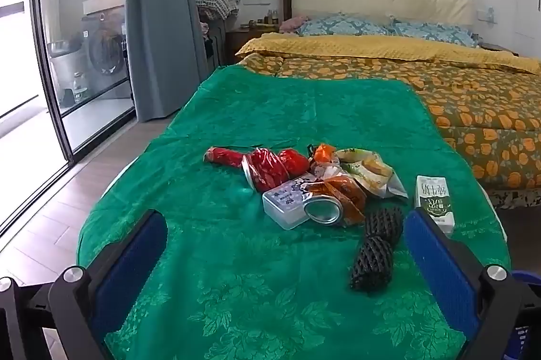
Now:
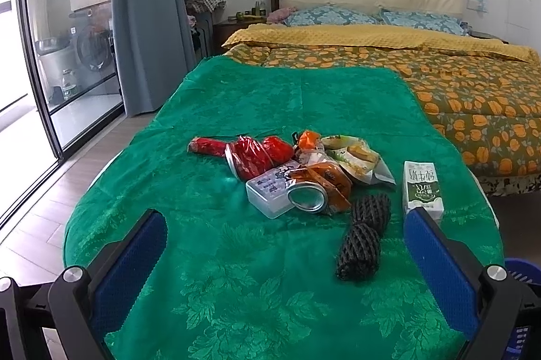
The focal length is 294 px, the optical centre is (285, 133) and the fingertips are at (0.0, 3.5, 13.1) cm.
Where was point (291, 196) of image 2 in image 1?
[307, 209]
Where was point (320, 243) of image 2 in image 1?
[334, 254]
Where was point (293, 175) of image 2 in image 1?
[310, 188]
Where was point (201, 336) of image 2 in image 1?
[217, 343]
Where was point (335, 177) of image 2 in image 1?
[350, 190]
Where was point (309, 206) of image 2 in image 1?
[324, 219]
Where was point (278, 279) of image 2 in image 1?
[293, 289]
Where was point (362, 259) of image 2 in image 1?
[376, 271]
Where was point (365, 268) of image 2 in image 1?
[378, 279]
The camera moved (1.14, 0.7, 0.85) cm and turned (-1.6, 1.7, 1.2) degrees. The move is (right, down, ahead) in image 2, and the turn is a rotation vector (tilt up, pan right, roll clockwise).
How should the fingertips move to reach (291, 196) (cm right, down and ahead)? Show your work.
Same point in image 1: (307, 209)
Lens distortion: small
Corrected for the turn = (307, 209) rotated by (1.6, -1.7, -1.2) degrees = (300, 200)
Disparity in x = 300 − 291 = 9 px, too small to triangulate
Depth ≈ 37.1 cm
Right of the camera ≈ 0.7 cm
Down from the camera ≈ 8.2 cm
Offset = (right, down, depth) − fingertips = (0.7, 8.2, 37.1) − (0.0, 3.5, 13.1) = (0.7, 4.7, 24.0) cm
Would the fingertips close on that exact spot? no
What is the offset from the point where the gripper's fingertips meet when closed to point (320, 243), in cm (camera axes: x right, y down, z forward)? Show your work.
Same point in image 1: (334, 254)
Lens distortion: small
Corrected for the turn = (334, 254) rotated by (1.6, -1.7, -1.2) degrees = (327, 243)
Disparity in x = 327 − 320 = 7 px, too small to triangulate
Depth ≈ 33.8 cm
Right of the camera ≈ 4.3 cm
Down from the camera ≈ 13.4 cm
Offset = (right, down, depth) − fingertips = (4.3, 13.4, 33.8) − (0.0, 3.5, 13.1) = (4.3, 9.9, 20.7) cm
Would the fingertips close on that exact spot? no
